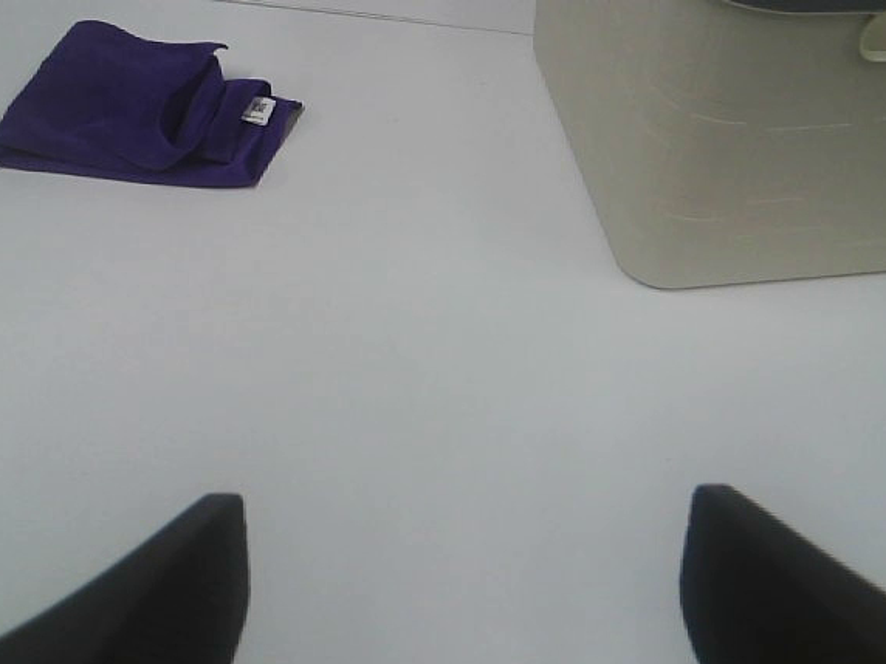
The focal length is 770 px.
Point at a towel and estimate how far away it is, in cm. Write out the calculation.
Pixel: (123, 107)
Edge pixels: (22, 91), (286, 119)
Span in the image = √((286 − 22)² + (119 − 91)²) = 265 px
True span ≈ 18.2 cm
Distance from the camera = focal length × true span / span in the image = 770 × 18.2 / 265 = 52.9 cm
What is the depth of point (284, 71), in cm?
62.5
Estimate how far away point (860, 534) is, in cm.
38.8
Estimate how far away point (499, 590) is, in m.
0.364
